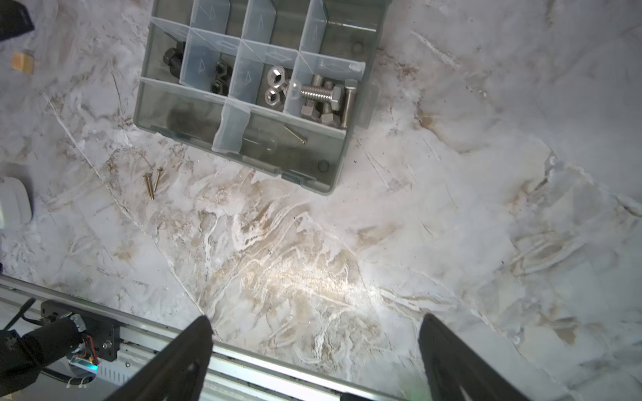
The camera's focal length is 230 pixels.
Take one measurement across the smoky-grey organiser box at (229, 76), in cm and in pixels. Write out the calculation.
Physical size: about 31.5 cm
Edges: (143, 62), (375, 100)
Size in the image = sqrt((375 - 143)^2 + (100 - 62)^2) = 235 px
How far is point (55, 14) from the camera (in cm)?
40.8
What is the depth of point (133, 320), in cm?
40.4
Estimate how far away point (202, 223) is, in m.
0.35
